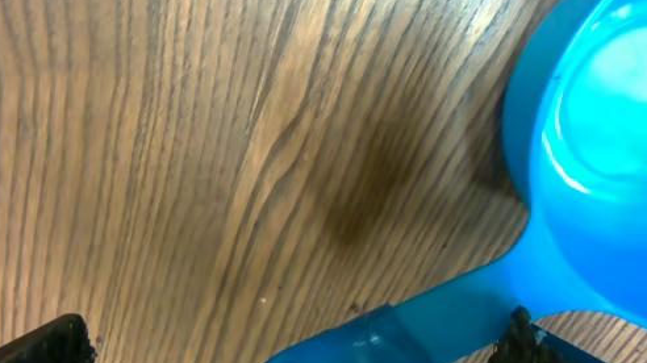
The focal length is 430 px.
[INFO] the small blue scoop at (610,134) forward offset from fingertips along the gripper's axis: 4.5 centimetres
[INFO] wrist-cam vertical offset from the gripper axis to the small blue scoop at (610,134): up by 3.3 centimetres
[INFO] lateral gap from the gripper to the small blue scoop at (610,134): right by 8.9 centimetres
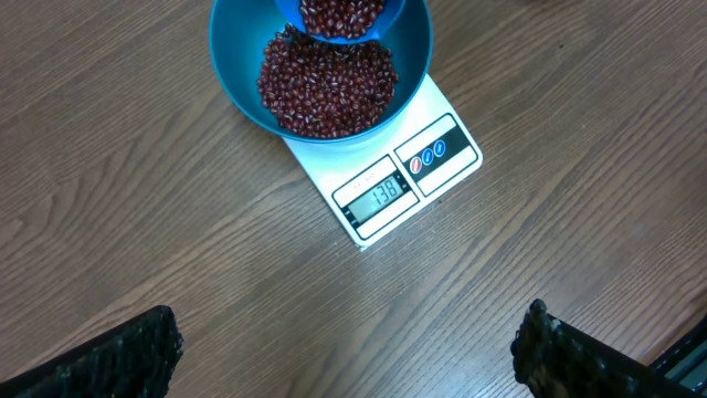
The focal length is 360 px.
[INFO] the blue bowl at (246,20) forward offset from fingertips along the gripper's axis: 26.8 centimetres
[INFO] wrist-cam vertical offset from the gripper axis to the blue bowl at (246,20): up by 7.6 centimetres
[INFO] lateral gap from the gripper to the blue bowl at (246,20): left by 9.2 centimetres
